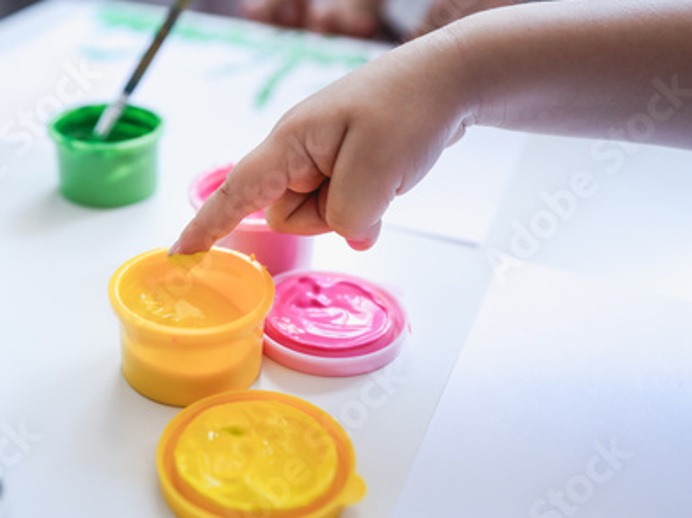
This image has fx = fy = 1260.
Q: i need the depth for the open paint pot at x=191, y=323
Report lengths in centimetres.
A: 36.6 centimetres
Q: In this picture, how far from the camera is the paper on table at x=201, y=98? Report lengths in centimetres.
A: 53.8 centimetres
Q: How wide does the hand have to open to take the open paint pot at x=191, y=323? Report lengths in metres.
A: 0.045 metres
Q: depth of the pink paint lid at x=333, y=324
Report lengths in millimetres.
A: 382 millimetres
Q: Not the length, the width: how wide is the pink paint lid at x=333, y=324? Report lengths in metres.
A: 0.043 metres
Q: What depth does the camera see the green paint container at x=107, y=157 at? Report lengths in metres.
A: 0.440 metres
